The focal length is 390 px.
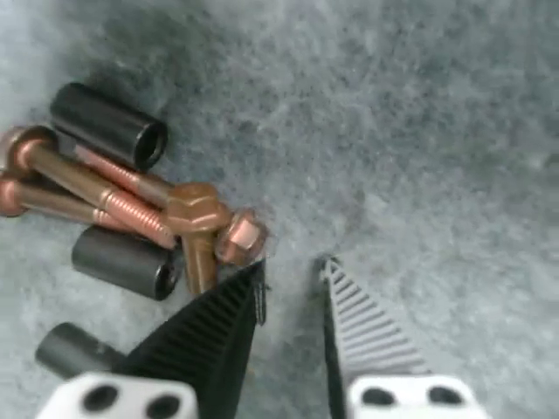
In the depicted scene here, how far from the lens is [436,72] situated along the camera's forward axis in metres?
0.104

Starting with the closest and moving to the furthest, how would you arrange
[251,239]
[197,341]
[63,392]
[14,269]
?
[63,392] < [197,341] < [251,239] < [14,269]

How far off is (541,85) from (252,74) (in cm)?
7.6

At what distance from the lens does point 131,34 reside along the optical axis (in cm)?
12.4

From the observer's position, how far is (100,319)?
0.151m

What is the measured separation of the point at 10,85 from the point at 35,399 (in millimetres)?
130

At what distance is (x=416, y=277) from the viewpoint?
11.5 centimetres

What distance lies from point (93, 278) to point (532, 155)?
0.148 meters

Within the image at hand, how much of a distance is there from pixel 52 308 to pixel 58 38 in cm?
10.0

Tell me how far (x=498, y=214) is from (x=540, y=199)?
0.010 metres

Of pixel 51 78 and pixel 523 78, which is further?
pixel 51 78

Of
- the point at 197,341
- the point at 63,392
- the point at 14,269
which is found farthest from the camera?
the point at 14,269

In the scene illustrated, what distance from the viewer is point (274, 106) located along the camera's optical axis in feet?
0.385

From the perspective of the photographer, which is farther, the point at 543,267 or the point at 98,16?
the point at 98,16

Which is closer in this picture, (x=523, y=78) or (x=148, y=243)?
(x=523, y=78)

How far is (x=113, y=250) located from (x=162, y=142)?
39 millimetres

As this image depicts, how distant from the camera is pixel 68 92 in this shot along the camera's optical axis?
4.82 inches

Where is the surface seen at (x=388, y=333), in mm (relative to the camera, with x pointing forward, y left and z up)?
(91, -25, -28)

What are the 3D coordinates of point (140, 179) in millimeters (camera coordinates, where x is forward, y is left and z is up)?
(126, 44, 10)

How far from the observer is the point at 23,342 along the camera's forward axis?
165 millimetres

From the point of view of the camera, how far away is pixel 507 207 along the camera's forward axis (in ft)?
0.345

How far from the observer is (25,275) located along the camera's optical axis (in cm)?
15.7

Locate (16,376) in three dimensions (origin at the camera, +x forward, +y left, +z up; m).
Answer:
(0.171, 0.114, -0.073)
